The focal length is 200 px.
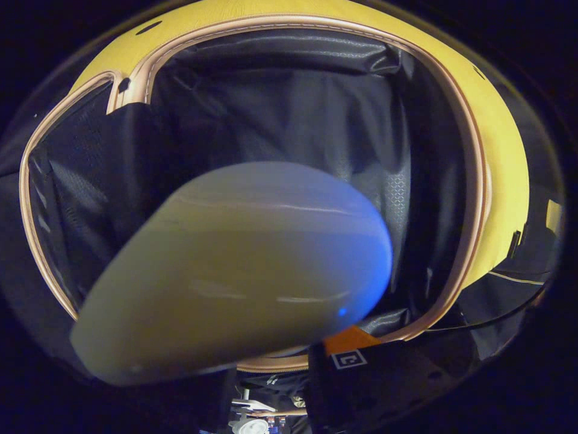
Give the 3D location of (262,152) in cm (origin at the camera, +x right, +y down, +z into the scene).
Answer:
(-1.8, -5.1, 12.7)

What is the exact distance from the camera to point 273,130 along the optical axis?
12.5 cm

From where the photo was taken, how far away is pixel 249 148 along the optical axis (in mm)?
126

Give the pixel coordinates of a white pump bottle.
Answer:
(233, 271)

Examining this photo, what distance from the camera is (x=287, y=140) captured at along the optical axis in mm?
128

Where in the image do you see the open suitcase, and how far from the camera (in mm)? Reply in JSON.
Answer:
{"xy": [299, 102], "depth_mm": 118}

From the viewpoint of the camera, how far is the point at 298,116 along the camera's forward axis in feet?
0.40

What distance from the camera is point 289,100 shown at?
0.12m

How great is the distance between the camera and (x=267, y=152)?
0.420 ft

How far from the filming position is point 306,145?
12.9 cm

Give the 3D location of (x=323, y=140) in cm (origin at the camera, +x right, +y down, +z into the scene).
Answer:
(2.5, -6.2, 12.8)

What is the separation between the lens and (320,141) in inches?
5.06

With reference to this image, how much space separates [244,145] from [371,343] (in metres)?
0.16
